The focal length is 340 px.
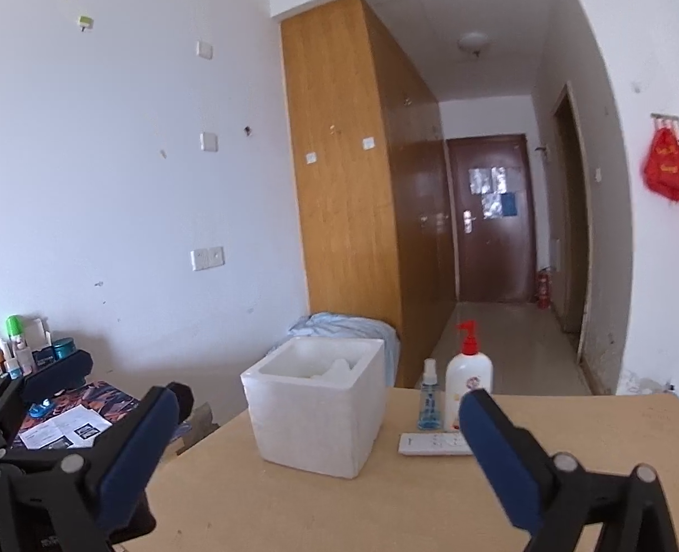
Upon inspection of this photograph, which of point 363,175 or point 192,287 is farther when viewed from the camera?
point 363,175

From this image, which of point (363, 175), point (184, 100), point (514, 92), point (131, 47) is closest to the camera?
point (131, 47)

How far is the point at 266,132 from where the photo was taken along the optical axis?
174.4 cm

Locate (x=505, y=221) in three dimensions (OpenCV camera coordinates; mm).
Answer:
(2004, -669, 3731)

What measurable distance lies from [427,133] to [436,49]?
0.800 m

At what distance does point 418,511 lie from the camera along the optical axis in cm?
35.3

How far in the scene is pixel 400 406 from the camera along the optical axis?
631mm

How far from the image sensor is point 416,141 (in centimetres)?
240.2

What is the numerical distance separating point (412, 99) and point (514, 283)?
2.562 meters

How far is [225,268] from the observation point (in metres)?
1.477

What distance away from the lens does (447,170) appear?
152.18 inches

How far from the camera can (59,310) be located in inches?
30.91

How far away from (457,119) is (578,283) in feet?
8.059

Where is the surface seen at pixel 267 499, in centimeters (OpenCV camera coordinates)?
(-9.7, 31.4, 39.7)

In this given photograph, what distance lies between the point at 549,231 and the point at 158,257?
393.6cm

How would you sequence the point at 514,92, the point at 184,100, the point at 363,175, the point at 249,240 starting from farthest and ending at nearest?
1. the point at 514,92
2. the point at 363,175
3. the point at 249,240
4. the point at 184,100

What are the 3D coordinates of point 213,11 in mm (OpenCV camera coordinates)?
(-630, -1406, 1297)

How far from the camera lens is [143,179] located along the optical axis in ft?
3.548

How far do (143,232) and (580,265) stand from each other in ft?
10.222

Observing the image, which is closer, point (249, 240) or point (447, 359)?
point (249, 240)

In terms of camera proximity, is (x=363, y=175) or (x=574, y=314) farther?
(x=574, y=314)

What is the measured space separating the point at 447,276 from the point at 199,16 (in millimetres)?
3065

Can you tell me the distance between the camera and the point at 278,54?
72.09 inches
